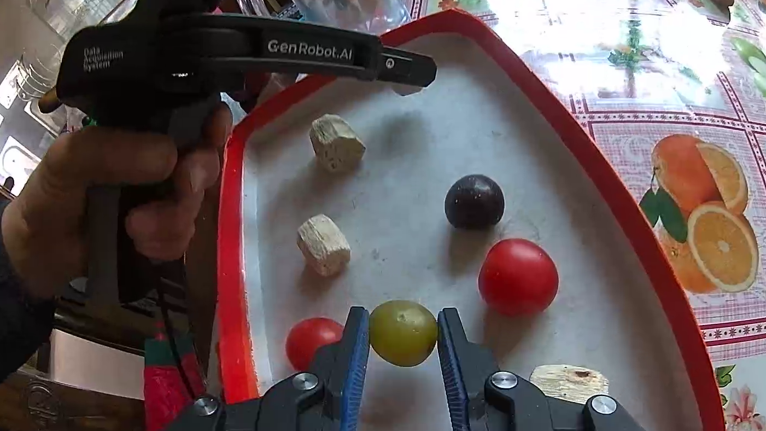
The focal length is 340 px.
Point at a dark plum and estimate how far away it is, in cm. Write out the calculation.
Location: (473, 201)
Edge pixels: (444, 202), (504, 202)
Apparent size = 504 - 444 = 60 px
Real size: about 2.8 cm
Distance = focal length * real size / apparent size = 340 * 2.8 / 60 = 15.9 cm
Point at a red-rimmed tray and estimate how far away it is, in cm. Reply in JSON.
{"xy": [556, 155], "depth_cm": 15.9}
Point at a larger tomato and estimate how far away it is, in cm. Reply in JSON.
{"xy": [516, 277], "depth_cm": 12.1}
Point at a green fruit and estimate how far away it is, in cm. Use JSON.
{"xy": [402, 331], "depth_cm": 11.7}
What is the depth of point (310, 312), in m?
0.18
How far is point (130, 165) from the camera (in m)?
0.09
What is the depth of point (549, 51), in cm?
19.6
